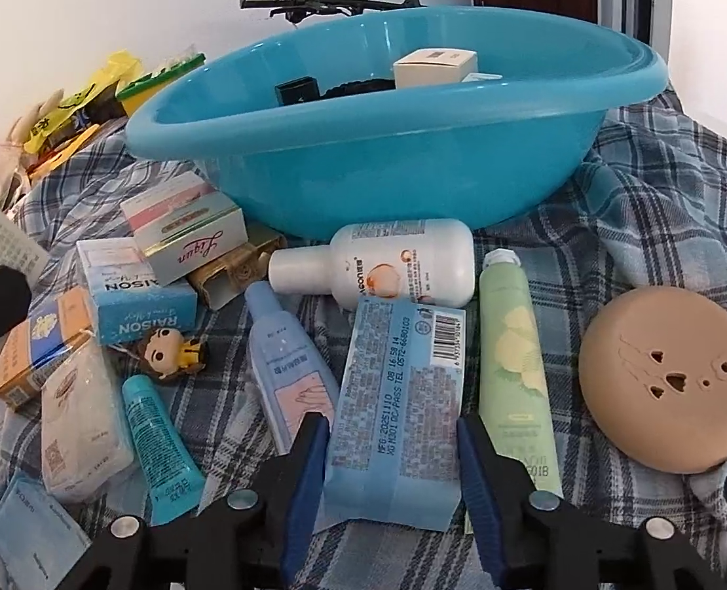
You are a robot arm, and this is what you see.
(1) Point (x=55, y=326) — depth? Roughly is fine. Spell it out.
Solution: One hundred eighty-two millimetres
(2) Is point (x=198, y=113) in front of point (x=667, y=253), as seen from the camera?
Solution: No
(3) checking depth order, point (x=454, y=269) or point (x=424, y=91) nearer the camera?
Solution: Point (x=424, y=91)
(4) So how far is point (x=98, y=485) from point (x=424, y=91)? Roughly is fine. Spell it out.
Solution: One hundred ninety-eight millimetres
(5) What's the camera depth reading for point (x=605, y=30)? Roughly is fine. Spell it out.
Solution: Two hundred six millimetres
